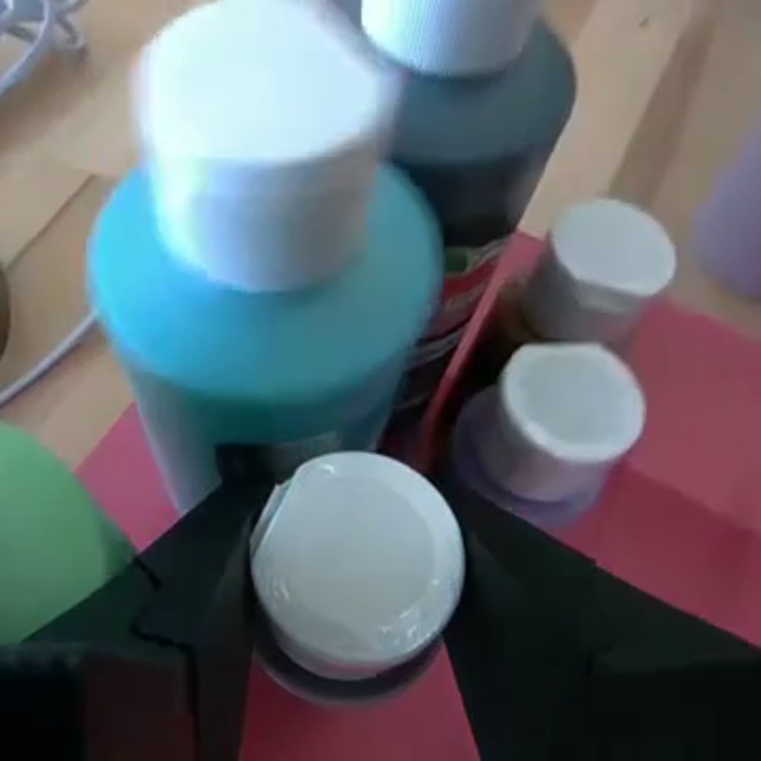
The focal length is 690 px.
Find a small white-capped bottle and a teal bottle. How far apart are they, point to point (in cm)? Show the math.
Small white-capped bottle: at (354, 561), depth: about 8.8 cm
Teal bottle: at (265, 318), depth: about 8.5 cm
Difference across the image: about 3.3 cm
Depth difference = 8.8 - 8.5 = 0.3 cm
Straight-line distance = sqrt(difference across the image^2 + depth difference^2) = sqrt(3.3^2 + 0.3^2) = 3.3 cm
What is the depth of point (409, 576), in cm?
8.7
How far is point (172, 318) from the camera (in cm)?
8.6
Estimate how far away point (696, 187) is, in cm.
29.0
